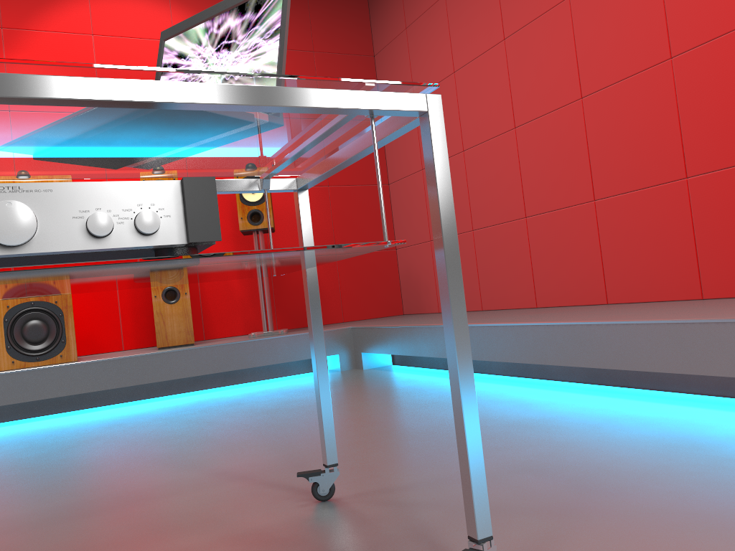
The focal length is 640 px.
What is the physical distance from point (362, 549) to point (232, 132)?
2.30 feet

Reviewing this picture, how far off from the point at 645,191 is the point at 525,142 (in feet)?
2.73

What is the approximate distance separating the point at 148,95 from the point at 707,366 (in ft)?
5.24

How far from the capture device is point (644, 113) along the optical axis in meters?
2.76

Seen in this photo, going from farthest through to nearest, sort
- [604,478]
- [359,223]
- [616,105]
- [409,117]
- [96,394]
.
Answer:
[359,223] → [96,394] → [616,105] → [604,478] → [409,117]

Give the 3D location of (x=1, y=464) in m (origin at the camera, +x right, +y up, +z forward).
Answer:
(-1.20, -0.62, 2.09)

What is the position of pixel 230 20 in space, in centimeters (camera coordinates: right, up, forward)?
(-24, 45, 113)

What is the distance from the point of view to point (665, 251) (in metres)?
2.72

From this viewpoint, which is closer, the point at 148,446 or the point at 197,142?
the point at 197,142

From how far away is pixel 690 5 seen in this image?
99.5 inches

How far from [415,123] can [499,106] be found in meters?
2.89

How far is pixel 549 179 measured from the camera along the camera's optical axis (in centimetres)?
331

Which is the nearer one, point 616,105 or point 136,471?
point 136,471

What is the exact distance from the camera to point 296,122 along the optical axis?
963mm

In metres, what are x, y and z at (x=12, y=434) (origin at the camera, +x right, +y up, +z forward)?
(-1.51, -0.68, 2.71)

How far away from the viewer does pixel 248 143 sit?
1.06 metres

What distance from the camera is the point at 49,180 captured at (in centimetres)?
363

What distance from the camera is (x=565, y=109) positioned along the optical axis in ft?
10.4

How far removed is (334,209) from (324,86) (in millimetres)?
3840

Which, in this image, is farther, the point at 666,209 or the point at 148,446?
the point at 666,209

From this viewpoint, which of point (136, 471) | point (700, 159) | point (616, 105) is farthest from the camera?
point (616, 105)

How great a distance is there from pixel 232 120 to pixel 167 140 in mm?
129

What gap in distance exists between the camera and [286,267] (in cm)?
108
